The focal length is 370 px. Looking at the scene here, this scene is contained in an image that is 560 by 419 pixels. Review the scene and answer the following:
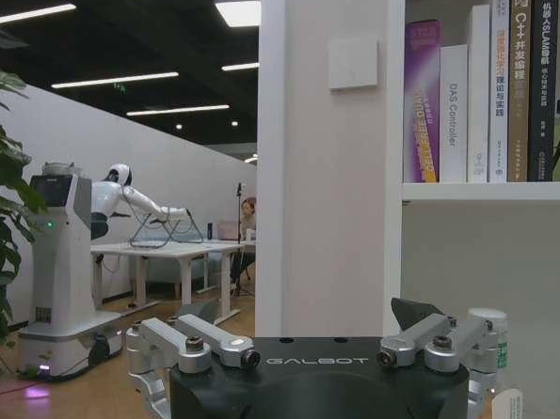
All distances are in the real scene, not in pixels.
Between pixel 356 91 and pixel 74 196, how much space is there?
2.152m

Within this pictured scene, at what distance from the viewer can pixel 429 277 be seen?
610 mm

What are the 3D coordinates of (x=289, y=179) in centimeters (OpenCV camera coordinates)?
(1.7, -5.5, 69.2)

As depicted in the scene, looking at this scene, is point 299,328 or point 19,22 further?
point 19,22

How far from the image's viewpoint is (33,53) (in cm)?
621.6

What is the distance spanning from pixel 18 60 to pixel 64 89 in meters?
0.766

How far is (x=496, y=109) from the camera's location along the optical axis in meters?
0.419

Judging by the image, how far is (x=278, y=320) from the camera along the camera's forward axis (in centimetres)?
68.5

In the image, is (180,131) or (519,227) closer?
(519,227)

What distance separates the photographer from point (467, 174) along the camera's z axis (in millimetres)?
431

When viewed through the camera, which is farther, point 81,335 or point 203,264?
point 203,264

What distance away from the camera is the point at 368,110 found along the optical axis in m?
0.650

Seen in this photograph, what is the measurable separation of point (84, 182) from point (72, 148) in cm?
168.6

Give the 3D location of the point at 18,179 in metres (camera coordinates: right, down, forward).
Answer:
(-1.225, -0.139, 1.743)

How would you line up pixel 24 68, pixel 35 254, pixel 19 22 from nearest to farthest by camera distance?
1. pixel 35 254
2. pixel 19 22
3. pixel 24 68

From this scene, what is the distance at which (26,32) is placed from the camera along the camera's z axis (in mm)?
5618

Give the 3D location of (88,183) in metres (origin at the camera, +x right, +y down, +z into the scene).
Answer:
(-1.236, -0.166, 2.394)

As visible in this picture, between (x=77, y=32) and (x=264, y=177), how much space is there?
251.62 inches

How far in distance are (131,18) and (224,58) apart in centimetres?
162.6

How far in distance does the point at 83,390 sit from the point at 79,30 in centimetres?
548.1

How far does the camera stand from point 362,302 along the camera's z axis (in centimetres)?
64.9

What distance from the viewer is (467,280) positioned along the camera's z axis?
23.34 inches

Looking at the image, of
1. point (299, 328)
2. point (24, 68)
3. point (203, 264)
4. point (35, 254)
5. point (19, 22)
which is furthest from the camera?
point (24, 68)
